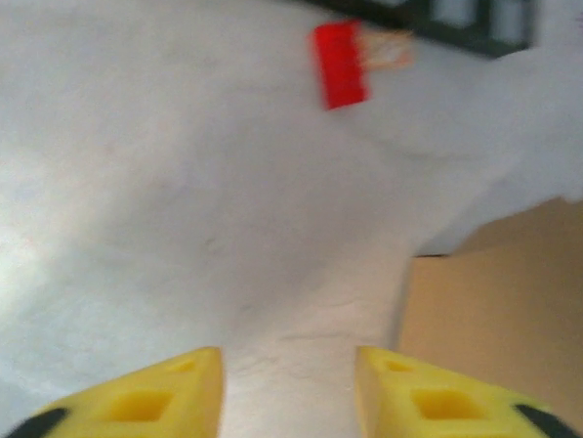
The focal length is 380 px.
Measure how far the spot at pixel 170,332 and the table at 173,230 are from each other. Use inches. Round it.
Straight line: 3 in.
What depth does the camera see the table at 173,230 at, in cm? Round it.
Looks like 27 cm.
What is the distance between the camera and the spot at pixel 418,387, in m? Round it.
The spot at pixel 418,387 sits about 0.07 m away.
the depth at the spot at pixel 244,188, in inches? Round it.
11 in or so.
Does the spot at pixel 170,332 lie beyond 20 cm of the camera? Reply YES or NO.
YES
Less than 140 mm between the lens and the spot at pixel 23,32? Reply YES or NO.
NO
